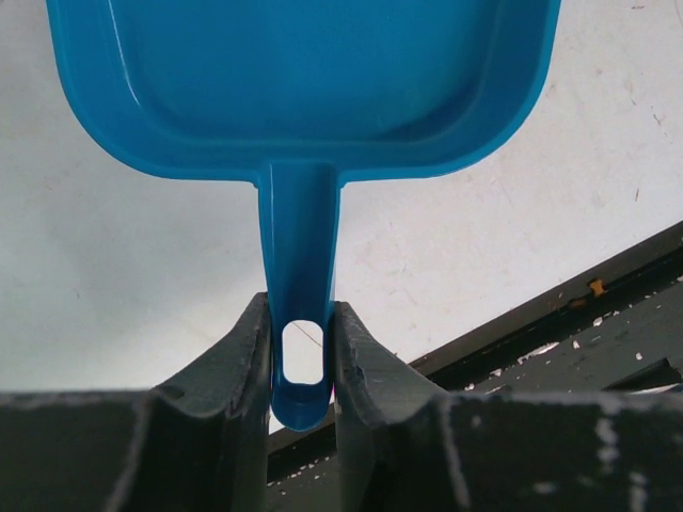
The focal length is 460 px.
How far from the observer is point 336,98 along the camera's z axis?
12.1cm

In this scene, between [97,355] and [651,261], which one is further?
[651,261]

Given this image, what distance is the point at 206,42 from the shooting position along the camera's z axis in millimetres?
116

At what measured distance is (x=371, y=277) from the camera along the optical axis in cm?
24.8

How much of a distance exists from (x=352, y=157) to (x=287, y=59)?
31mm

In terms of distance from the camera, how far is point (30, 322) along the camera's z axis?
0.231 m

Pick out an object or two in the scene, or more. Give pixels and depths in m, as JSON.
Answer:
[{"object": "dustpan", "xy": [306, 85], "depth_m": 0.120}]

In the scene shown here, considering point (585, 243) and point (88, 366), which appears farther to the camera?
point (585, 243)

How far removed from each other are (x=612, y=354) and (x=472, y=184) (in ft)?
0.422

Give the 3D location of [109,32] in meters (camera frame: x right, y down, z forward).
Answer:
(-0.059, -0.056, 0.112)

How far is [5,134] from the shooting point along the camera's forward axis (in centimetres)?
21.6

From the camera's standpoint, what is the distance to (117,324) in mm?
236

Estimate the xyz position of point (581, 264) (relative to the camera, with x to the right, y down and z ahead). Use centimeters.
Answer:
(13.2, 0.4, 26.1)

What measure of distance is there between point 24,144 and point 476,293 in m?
0.247

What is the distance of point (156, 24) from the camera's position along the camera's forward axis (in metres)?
0.114

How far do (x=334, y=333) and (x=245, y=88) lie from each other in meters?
0.069

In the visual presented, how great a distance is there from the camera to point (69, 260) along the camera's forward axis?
0.749ft

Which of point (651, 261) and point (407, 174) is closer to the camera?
point (407, 174)
